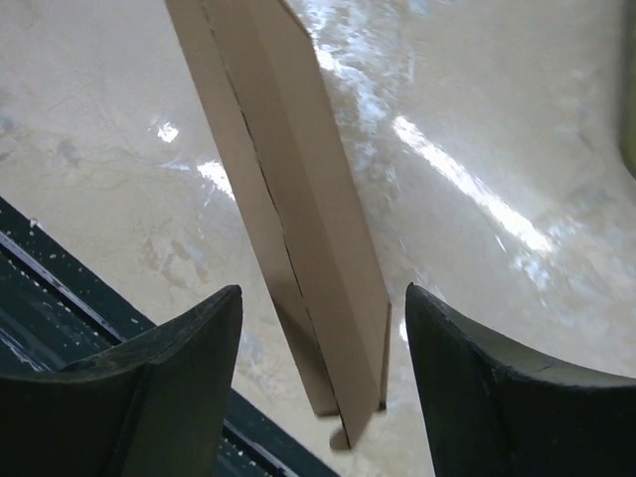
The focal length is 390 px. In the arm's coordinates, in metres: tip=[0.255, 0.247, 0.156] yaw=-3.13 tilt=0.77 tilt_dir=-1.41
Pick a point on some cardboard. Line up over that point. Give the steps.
Cardboard: at (248, 49)
Going straight down, the gripper lands at: (351, 245)
Offset right in the image ≈ -0.030 m
Offset up in the image ≈ 0.093 m
Image right, in the arm's axes = (cos(yaw), sin(yaw)) = (cos(-3.13), sin(-3.13)) = (-1.000, -0.012)
Image up, in the arm's axes = (-sin(yaw), cos(yaw)) = (0.012, -1.000)
Move = offset right × image right + offset up × image up = -0.030 × (-1.000, -0.012) + 0.093 × (0.012, -1.000) = (0.031, -0.093) m
Goal = tip + move = (0.255, 0.247) + (0.031, -0.093) = (0.286, 0.154) m
Distance to move = √(0.031² + (-0.093)²) = 0.098 m
Already lined up (within 0.02 m)? 0.098 ≥ 0.02, so no
